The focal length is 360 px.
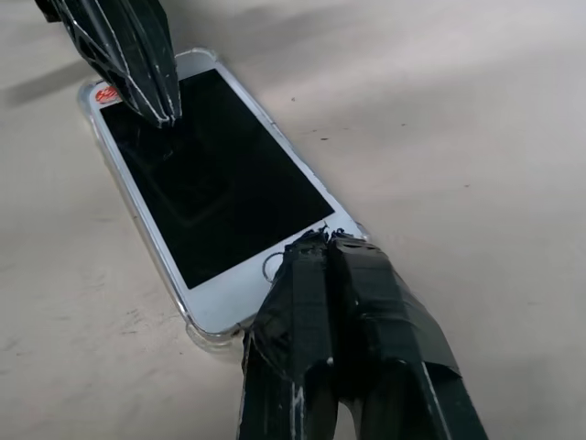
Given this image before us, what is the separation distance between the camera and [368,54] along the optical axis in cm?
14.8

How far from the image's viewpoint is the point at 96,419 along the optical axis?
8.7 cm

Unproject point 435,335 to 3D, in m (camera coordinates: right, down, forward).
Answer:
(0.025, 0.020, 0.061)

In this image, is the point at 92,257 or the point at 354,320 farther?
the point at 92,257

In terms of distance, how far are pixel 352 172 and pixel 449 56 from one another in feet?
0.23

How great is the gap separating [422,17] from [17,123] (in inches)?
6.72

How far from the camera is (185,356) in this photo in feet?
0.31

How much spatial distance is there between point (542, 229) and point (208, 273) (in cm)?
9.9

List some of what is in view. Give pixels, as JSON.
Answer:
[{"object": "home button", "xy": [272, 267]}]

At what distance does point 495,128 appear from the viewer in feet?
0.41

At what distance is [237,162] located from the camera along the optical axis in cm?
12.3

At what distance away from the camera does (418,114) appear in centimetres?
13.1

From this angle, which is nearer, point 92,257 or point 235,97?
point 92,257

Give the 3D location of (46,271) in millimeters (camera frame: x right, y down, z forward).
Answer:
(-72, 16, 107)

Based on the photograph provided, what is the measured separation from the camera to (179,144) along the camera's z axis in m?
0.13

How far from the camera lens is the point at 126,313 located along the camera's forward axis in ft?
0.33

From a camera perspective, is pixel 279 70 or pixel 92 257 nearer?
pixel 92 257

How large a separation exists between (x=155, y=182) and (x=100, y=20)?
0.169 feet
